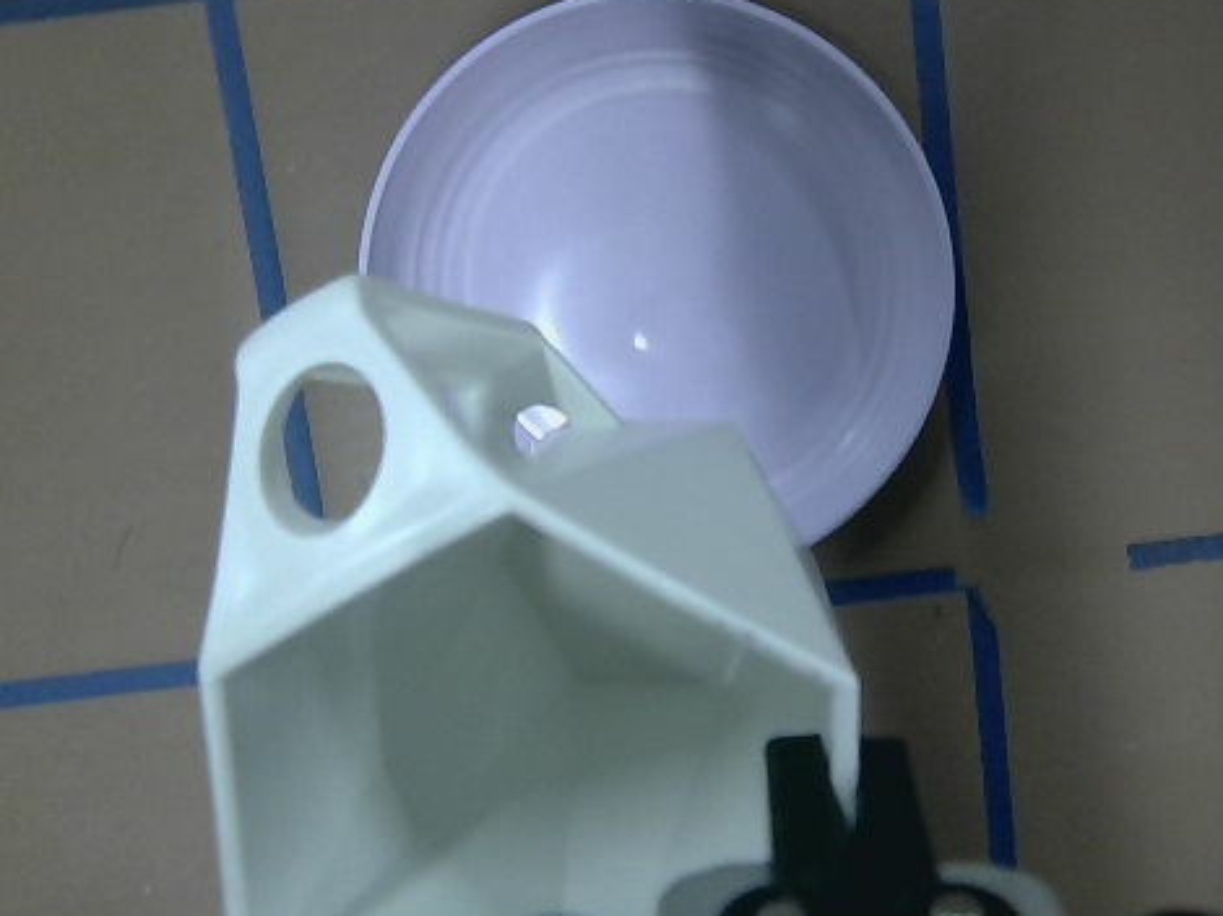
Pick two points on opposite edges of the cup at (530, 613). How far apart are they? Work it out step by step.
Actual size ≈ 8.2 cm
Edges: (202, 649), (818, 583)
Size in the image = sqrt((818 - 202)^2 + (649 - 583)^2) = 620 px
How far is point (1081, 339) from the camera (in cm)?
43.2
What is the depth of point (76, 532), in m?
0.43
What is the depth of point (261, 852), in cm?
16.0
